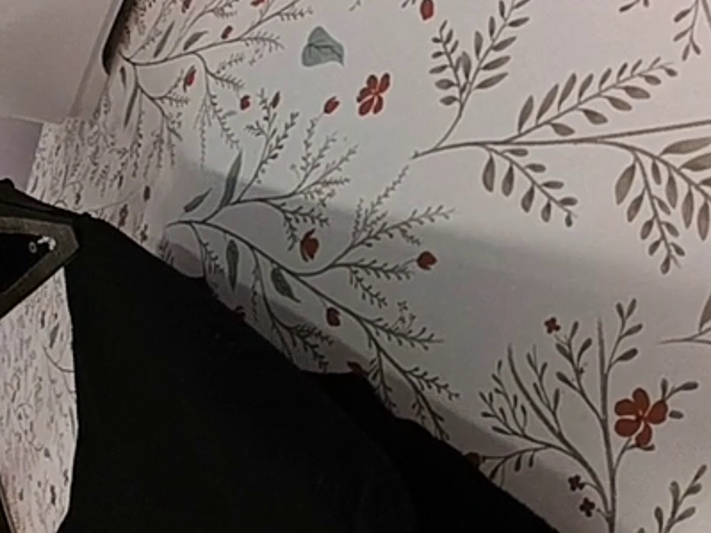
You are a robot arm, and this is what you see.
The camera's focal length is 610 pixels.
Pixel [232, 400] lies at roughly 21.0 cm from the camera.
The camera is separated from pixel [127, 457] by 28.9 cm.
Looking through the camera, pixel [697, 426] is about 11.5 cm away.
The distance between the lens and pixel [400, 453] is 16.9 cm.
